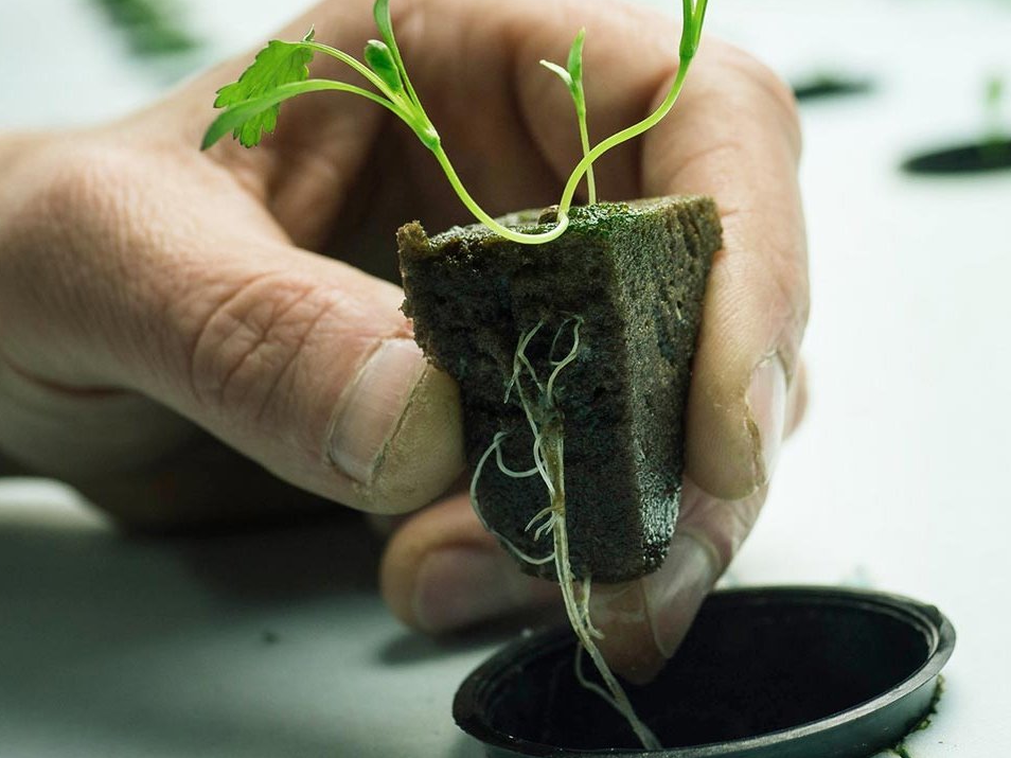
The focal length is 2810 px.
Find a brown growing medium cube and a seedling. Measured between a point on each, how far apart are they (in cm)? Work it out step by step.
Brown growing medium cube: at (604, 375), depth ≈ 27.7 cm
Seedling: at (548, 336), depth ≈ 27.6 cm
Gap across the image ≈ 0.7 cm
Depth gap = 27.7 - 27.6 = 0.1 cm
Total distance = √(gap across the image² + depth gap²) = √(0.7² + 0.1²) = 0.7 cm
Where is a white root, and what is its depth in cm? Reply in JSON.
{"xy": [553, 510], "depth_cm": 28.0}
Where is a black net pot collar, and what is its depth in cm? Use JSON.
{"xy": [717, 702], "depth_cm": 31.3}
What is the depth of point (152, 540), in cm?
39.4
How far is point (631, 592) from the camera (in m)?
0.294
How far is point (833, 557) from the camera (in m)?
0.348
